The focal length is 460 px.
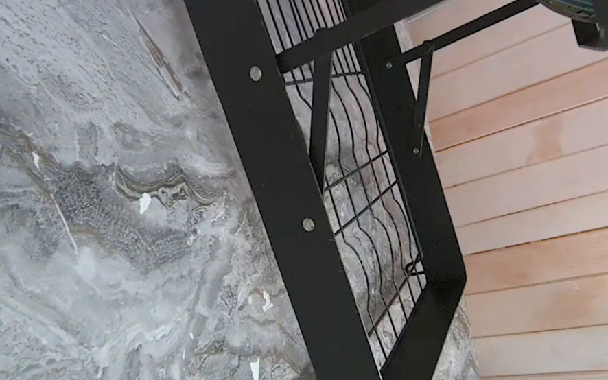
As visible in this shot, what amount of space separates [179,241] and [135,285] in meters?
0.040

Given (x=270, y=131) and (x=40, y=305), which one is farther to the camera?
(x=270, y=131)

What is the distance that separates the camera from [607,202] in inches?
28.47

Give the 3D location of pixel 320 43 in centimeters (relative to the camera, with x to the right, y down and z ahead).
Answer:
(0.9, -7.9, 27.4)

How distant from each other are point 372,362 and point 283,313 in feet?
0.272

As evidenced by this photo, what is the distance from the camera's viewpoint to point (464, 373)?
66.9 centimetres

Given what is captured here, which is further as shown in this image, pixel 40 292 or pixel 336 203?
pixel 336 203

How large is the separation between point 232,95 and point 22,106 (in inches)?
4.74

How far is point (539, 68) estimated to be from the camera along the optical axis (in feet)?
2.570

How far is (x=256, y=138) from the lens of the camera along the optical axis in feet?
0.993

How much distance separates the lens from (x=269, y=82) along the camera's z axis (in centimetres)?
28.8

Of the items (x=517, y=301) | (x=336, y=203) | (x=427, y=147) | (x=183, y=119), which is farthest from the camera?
(x=517, y=301)

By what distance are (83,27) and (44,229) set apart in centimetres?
11.2

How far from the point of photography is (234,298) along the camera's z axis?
0.310 metres

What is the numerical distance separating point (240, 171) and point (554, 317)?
0.648m

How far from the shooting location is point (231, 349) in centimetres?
29.7

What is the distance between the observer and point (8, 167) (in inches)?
8.36

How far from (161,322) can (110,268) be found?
4.2 centimetres

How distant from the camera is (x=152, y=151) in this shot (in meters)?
0.283

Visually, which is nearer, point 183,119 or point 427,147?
point 183,119

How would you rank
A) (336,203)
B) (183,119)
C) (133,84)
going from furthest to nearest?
1. (336,203)
2. (183,119)
3. (133,84)

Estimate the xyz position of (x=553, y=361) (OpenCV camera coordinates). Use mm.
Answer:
(412, 267, 749)

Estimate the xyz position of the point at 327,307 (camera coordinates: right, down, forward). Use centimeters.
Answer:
(1.6, 7.4, 30.4)
